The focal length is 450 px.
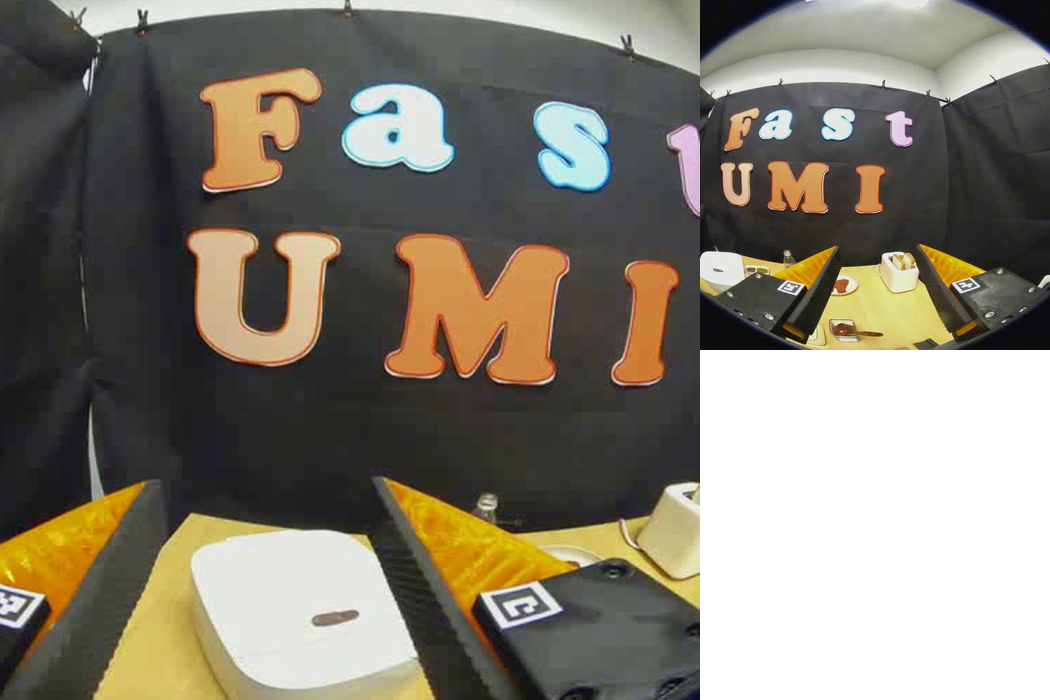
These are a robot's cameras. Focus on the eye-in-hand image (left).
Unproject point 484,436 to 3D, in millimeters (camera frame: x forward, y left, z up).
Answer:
(851, -273, -200)

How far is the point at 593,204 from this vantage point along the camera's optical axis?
31.32 inches

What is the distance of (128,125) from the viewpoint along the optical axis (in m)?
0.808

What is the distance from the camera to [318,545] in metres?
0.495

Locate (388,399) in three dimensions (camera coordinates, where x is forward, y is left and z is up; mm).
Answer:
(844, -75, -107)

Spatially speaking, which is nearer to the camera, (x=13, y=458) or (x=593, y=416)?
(x=13, y=458)

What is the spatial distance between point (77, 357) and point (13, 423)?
10.09 inches

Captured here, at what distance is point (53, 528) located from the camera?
97 mm

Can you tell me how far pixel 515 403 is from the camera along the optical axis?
84.3cm

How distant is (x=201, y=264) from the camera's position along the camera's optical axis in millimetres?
822

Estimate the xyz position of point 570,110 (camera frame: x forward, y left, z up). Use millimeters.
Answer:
(774, -535, 574)

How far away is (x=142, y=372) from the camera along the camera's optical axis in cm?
89.8

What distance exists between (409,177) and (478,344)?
38.7 cm

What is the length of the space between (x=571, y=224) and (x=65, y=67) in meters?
1.212

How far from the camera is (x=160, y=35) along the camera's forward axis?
0.768 meters

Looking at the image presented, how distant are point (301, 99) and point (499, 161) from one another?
1.442 ft

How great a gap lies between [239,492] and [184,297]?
484 millimetres

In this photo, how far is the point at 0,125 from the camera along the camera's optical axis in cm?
52.3

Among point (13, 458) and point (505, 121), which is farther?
point (505, 121)

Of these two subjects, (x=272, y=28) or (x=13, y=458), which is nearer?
(x=13, y=458)

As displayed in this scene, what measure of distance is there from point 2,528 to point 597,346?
1.258m
